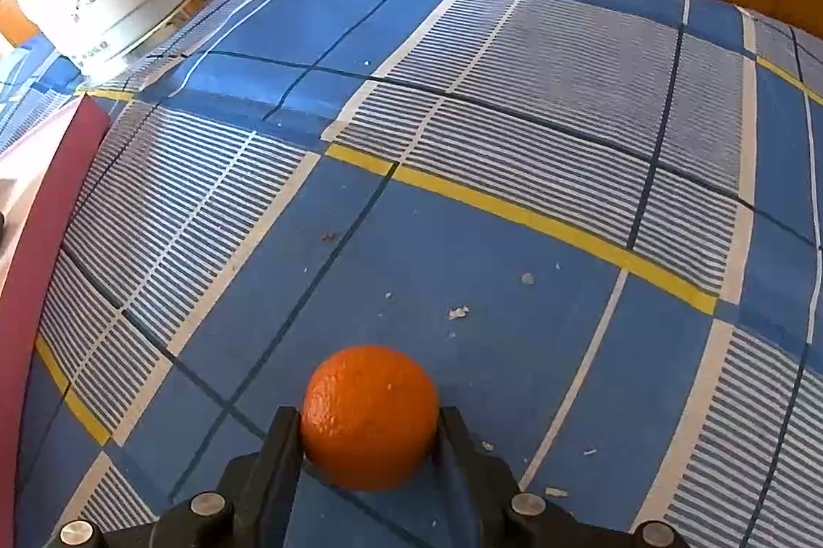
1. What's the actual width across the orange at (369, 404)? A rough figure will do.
That'd be about 3 centimeters.
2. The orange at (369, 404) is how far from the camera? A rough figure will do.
About 10 centimeters from the camera.
